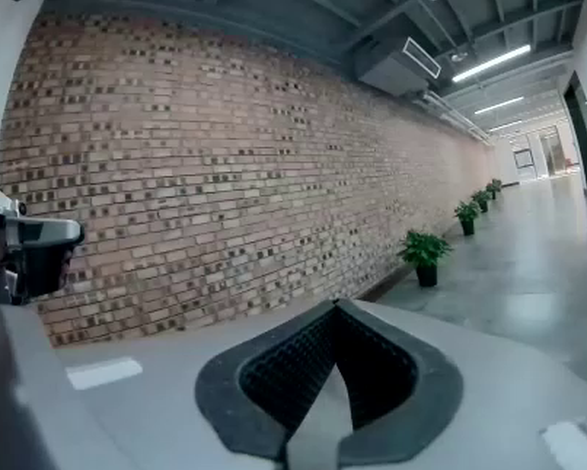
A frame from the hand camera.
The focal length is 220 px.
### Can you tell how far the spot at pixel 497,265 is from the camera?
~191.2 cm.

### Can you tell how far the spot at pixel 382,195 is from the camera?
~242.0 cm.

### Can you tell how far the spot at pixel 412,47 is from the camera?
~154.7 cm.

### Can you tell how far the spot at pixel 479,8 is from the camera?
~104.9 cm.

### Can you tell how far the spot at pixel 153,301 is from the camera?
~120.1 cm.

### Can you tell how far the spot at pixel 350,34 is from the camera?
~174.0 cm.

